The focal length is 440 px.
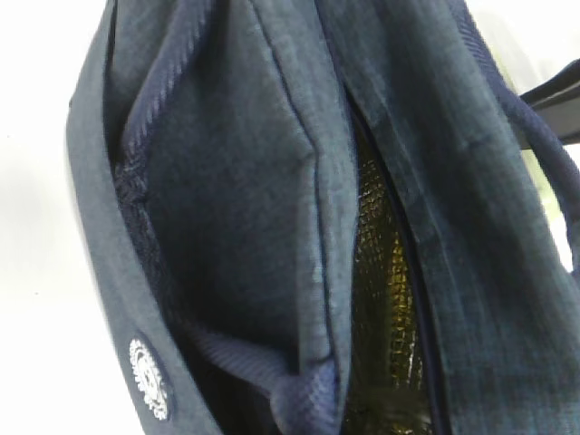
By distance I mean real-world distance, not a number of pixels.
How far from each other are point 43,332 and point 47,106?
131 mm

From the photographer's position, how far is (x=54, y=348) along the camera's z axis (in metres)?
0.24

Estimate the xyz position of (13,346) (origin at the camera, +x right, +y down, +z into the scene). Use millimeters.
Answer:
(-143, 74, 231)

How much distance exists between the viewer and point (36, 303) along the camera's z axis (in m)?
0.24

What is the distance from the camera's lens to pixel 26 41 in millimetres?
277

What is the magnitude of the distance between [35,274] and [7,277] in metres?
0.01

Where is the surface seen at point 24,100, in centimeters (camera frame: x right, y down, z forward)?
(-15.8, -6.1, 26.7)

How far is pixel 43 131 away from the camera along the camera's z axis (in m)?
0.27

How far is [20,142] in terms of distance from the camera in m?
0.26

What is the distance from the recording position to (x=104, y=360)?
9.60 inches

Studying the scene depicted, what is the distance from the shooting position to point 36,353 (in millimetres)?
234

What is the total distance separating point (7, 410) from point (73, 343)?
42 millimetres

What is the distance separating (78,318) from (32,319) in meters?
0.02

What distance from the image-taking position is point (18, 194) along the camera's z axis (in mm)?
252

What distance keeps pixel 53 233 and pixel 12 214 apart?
23 mm

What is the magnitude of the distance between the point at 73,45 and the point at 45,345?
18.2 centimetres

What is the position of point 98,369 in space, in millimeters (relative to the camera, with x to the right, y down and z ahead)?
(-103, 89, 242)

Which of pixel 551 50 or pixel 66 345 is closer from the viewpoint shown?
pixel 66 345

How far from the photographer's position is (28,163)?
0.847 feet
